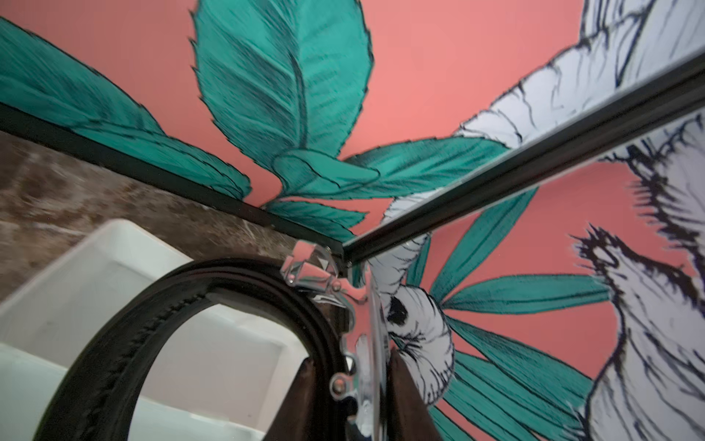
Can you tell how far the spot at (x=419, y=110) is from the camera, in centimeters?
24.6 cm
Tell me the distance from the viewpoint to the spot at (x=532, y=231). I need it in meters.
0.283 m
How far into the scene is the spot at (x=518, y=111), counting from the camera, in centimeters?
25.2 cm
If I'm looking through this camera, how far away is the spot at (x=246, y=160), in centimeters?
28.9 cm
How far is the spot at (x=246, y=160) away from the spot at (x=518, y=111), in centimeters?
29.7 cm
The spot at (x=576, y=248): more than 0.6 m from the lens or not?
no
